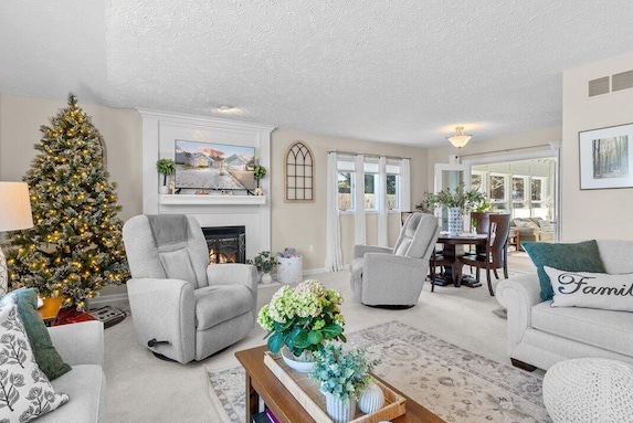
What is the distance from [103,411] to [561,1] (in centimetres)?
316

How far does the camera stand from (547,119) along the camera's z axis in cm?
464

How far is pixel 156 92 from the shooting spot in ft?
11.0

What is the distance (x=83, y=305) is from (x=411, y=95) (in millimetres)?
3888

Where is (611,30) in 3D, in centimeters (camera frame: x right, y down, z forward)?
(204, -126, 235)

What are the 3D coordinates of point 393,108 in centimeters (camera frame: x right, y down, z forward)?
(94, -126, 407)

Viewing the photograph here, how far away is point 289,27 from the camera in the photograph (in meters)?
2.21

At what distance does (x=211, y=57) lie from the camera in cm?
265

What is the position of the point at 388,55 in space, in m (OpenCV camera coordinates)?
(0.57, -1.25, 2.66)

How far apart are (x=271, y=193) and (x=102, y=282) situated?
2.54 m

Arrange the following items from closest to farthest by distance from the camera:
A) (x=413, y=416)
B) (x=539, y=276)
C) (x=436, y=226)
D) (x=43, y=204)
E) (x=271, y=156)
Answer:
(x=413, y=416), (x=539, y=276), (x=43, y=204), (x=436, y=226), (x=271, y=156)

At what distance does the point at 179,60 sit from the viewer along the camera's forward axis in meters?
2.67

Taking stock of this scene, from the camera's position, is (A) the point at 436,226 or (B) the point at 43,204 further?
(A) the point at 436,226

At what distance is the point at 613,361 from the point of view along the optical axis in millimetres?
1562

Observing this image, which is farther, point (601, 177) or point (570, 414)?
point (601, 177)

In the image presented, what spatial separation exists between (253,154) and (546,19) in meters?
3.57

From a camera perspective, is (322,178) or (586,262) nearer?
(586,262)

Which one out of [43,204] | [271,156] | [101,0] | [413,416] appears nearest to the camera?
[413,416]

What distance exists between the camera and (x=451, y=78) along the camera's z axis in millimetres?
3156

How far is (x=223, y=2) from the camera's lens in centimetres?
195

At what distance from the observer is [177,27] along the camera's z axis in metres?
2.19

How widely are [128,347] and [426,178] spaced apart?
19.9 feet

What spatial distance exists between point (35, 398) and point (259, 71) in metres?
2.67
